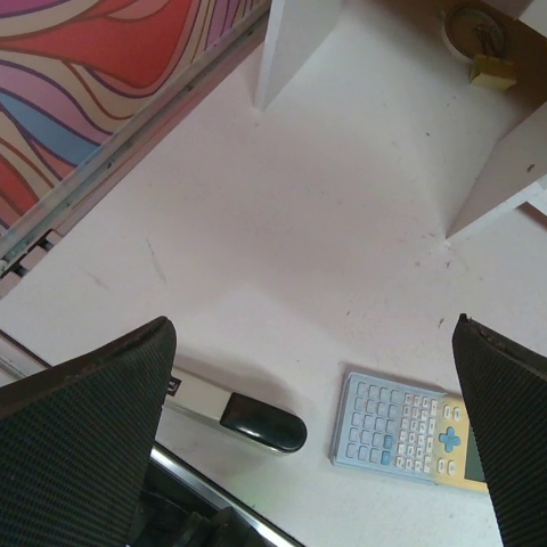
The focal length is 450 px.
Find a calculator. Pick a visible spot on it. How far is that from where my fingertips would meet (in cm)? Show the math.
Where the fingertips would meet: pixel (312, 327), depth ≈ 14.9 cm
Calculator: pixel (400, 430), depth ≈ 39.2 cm
Ahead = object depth - fingertip depth = 39.2 - 14.9 = 24.3 cm
Right of the fingertips ≈ 7.4 cm
Down from the fingertips ≈ 12.0 cm
Distance = √(ahead² + right² + down²) = √(24.3² + 7.4² + 12.0²) = 28.1 cm
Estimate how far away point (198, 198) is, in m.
0.422
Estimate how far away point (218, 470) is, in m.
0.363
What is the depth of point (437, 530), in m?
0.392
